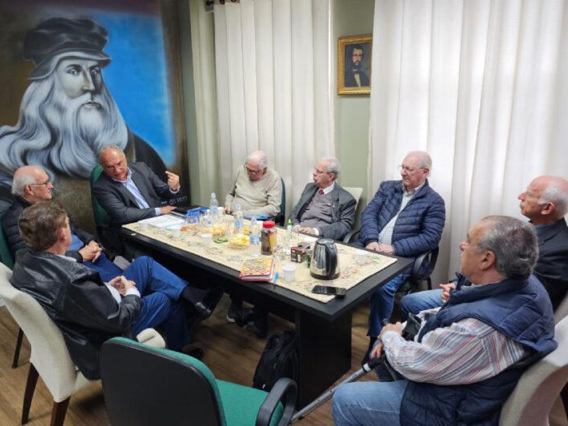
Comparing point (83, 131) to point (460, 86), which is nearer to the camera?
point (460, 86)

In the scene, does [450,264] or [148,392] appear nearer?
[148,392]

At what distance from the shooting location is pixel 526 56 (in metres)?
2.42

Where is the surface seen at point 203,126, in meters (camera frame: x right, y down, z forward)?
(-0.83, -0.88, 4.40)

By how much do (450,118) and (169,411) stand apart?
247 centimetres

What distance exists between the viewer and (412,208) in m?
2.81

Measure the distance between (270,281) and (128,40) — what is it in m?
3.00

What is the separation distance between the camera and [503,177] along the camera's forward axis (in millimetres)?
2613

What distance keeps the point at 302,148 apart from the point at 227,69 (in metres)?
1.14

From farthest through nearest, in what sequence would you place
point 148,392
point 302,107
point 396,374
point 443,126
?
point 302,107
point 443,126
point 396,374
point 148,392

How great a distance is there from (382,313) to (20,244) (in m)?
2.18

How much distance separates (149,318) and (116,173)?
4.75 feet

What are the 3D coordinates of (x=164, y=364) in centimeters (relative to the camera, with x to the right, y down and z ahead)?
(-29, 37, 106)

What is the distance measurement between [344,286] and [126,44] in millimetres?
3195

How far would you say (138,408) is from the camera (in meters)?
1.17

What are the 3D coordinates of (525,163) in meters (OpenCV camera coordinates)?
(1.42, -0.29, 2.53)

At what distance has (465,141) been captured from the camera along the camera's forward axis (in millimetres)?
2736

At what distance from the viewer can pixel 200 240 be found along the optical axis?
8.62ft

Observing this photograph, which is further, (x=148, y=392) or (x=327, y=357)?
(x=327, y=357)

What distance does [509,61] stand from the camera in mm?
2502

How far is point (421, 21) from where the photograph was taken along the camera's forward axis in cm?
280

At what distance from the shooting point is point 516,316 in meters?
1.27

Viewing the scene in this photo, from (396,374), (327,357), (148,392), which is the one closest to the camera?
(148,392)
